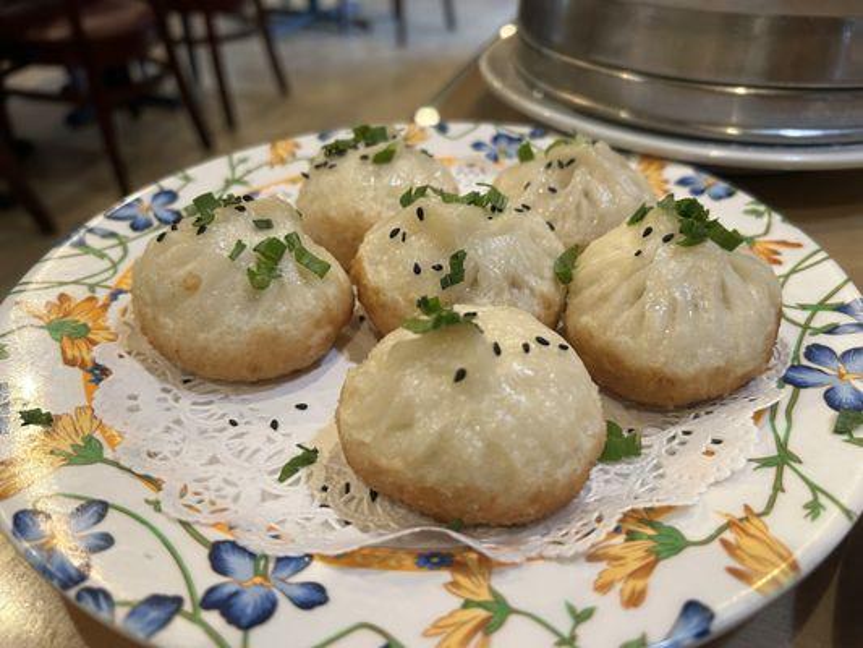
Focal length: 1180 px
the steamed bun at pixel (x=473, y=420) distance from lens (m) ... 0.25
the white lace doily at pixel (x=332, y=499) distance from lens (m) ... 0.27
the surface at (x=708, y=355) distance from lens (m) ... 0.28
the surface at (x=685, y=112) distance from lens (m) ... 0.38
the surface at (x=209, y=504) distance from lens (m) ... 0.26
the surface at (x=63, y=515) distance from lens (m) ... 0.25
